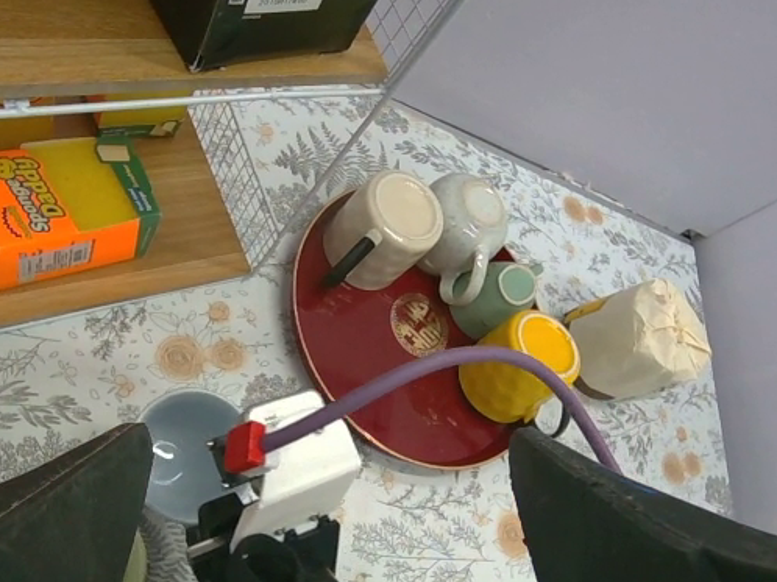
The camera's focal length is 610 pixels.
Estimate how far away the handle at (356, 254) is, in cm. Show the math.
Real span ~ 6.9 cm
Opposite edges: (326, 286), (378, 233)
Span in pixels = sqrt((378 - 326)**2 + (286 - 233)**2) = 74 px
Depth = focal length * real span / span in pixels = 610 * 6.9 / 74 = 56.9 cm
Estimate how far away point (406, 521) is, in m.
0.56
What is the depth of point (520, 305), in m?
0.61
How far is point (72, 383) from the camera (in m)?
0.46
